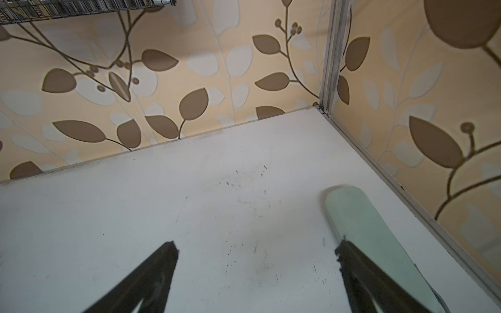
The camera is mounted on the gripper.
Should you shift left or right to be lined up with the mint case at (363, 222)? right
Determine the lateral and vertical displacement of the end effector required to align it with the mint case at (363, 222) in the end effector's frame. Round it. 16 cm to the right; 12 cm down
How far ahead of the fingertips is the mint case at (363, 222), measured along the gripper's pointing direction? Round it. 13 cm
